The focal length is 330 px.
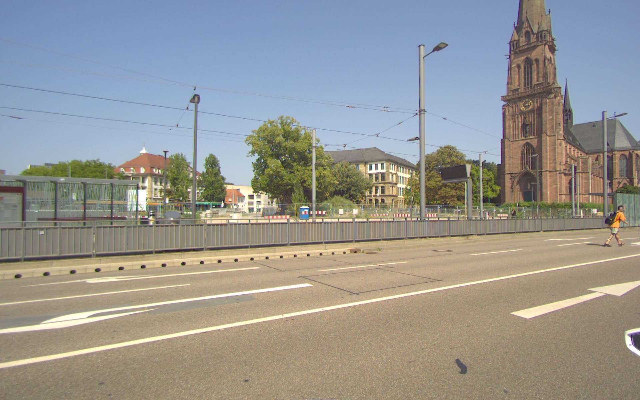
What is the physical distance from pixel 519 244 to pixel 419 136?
614 cm

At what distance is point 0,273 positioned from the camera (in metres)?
7.37

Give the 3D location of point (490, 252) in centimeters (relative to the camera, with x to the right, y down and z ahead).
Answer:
(565, 161, 1101)

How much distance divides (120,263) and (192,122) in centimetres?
445

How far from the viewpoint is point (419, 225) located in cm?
1505

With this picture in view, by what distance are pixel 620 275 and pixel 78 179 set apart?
799 inches

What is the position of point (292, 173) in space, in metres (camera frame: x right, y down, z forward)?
(-6.13, -5.75, 67.97)

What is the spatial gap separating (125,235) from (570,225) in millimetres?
26348

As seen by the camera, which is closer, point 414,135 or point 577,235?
point 414,135

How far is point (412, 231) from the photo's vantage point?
1476 cm

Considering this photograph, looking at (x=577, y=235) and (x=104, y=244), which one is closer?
(x=104, y=244)

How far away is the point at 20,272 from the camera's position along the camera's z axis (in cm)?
756

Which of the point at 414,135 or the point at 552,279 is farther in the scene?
the point at 414,135

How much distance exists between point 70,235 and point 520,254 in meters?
12.8

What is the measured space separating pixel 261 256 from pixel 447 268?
219 inches

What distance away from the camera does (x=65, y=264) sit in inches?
322

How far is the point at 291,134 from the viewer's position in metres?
70.4

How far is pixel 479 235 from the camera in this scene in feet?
55.9

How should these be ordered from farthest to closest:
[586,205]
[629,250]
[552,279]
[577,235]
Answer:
[586,205]
[577,235]
[629,250]
[552,279]

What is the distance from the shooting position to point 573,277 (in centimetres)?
670

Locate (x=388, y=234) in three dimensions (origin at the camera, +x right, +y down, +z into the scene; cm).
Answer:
(282, 133, 1400)

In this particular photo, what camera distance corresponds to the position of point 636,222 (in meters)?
29.0

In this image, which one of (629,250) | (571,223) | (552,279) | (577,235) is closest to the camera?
(552,279)
